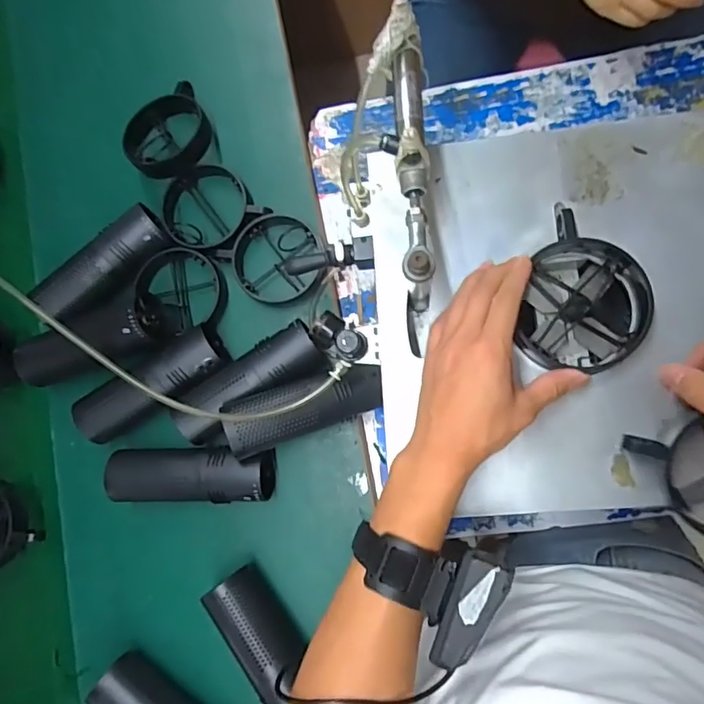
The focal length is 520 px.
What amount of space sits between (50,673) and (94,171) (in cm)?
58.5

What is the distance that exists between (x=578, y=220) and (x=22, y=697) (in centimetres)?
72.8

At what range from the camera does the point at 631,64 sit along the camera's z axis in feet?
1.899

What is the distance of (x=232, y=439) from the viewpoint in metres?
0.481

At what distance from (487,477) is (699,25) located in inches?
33.11

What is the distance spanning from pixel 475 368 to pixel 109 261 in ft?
1.412

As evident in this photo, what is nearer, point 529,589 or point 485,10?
point 529,589

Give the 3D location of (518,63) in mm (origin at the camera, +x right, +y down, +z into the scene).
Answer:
(285, -492, 884)

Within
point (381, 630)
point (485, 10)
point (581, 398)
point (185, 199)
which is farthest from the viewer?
point (485, 10)

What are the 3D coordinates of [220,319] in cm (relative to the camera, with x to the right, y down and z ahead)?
(-14.8, -3.7, 59.1)

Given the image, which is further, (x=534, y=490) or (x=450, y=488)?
(x=534, y=490)

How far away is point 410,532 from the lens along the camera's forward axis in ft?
1.055

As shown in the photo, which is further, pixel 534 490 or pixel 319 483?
pixel 319 483

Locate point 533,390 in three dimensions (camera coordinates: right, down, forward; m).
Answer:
(0.124, 0.027, 0.351)

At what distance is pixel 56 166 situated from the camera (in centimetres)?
66.7

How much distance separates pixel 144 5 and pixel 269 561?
0.728m

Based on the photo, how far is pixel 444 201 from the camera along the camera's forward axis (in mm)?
425

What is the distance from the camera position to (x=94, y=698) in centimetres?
50.2

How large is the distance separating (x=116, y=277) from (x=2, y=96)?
0.338 m

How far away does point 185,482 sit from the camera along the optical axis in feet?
1.672

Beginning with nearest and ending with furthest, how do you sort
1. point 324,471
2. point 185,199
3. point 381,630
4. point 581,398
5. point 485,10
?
point 381,630
point 581,398
point 324,471
point 185,199
point 485,10

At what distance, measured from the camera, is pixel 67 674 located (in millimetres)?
576

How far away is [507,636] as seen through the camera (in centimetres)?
35.6
